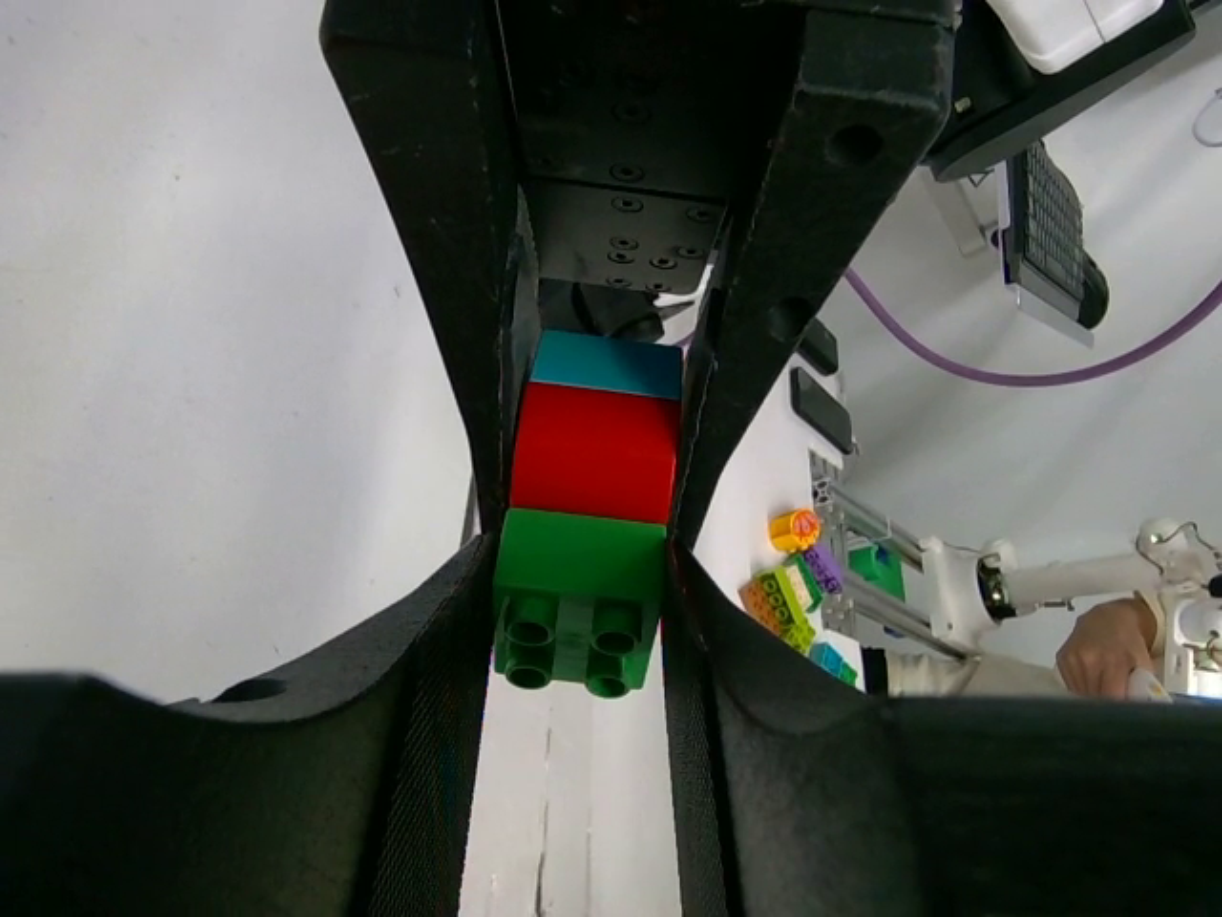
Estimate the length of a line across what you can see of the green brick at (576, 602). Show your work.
Real size ≈ 3.3 cm
Opposite edges: (567, 680), (587, 515)
Apparent size = √((587 − 567)² + (680 − 515)²) = 166 px
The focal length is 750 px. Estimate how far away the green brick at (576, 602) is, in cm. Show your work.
Distance = focal length × real size ÷ apparent size = 750 × 3.3 ÷ 166 = 14.9 cm
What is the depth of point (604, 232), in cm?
15.8
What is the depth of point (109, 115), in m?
0.439
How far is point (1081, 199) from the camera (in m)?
0.938
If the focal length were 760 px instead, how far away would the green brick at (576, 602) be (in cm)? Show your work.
Distance = focal length × real size ÷ apparent size = 760 × 3.3 ÷ 166 = 15.1 cm
